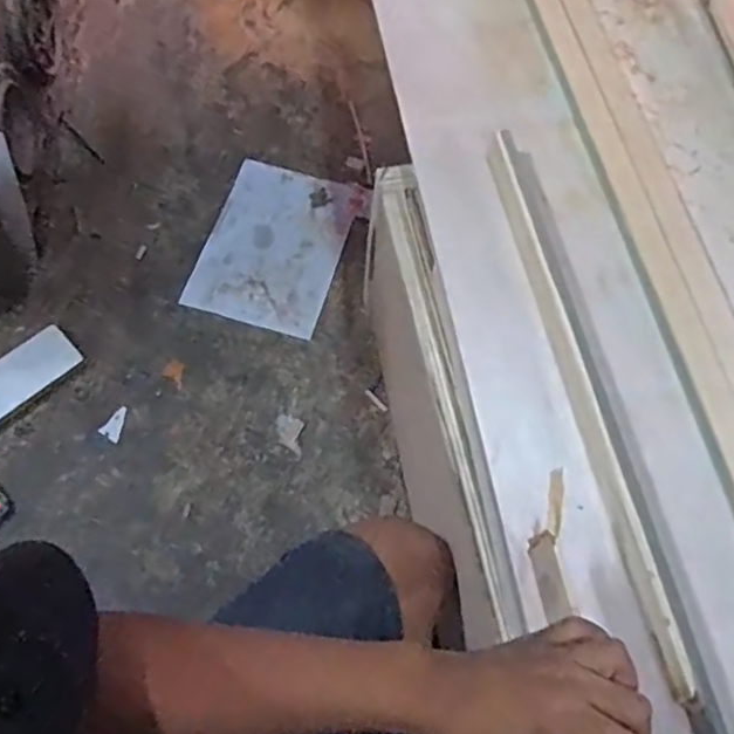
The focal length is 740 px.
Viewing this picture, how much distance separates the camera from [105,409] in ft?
3.236

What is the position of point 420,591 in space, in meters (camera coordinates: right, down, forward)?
(0.049, 0.209, 0.708)

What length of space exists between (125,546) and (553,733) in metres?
0.599

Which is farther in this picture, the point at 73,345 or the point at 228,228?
the point at 228,228

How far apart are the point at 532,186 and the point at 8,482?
72.3cm

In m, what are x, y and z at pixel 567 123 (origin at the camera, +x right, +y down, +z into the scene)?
(0.217, -0.266, 0.810)

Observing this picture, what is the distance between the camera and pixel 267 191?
1147 millimetres

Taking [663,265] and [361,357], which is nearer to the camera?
[663,265]

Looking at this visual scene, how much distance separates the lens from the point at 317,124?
1218 mm

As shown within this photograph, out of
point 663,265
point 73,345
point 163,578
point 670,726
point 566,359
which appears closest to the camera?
point 670,726

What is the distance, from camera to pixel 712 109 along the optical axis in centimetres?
84.3

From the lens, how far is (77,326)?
1.026m

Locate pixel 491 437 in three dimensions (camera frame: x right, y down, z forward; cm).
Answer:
(10.6, 6.0, 65.5)

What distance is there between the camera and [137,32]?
1276 mm

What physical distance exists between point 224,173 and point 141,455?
0.474 meters

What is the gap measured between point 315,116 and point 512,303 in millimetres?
673

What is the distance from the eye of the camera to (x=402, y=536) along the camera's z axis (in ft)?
2.372

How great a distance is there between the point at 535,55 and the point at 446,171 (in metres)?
0.204

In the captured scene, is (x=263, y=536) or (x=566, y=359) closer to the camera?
(x=566, y=359)

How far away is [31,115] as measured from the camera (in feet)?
3.301

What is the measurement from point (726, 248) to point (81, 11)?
1138 millimetres

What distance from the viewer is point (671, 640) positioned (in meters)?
0.577

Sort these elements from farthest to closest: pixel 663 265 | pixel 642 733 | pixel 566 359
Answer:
pixel 663 265, pixel 566 359, pixel 642 733
